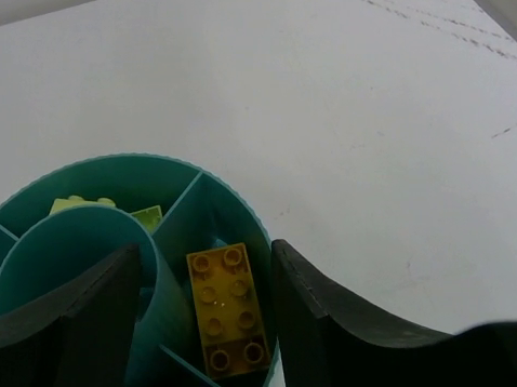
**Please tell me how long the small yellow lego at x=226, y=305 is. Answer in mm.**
61 millimetres

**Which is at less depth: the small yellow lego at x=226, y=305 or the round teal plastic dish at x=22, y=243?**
The round teal plastic dish

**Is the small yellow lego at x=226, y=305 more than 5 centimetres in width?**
No

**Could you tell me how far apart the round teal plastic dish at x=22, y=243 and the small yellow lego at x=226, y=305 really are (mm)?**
98 millimetres

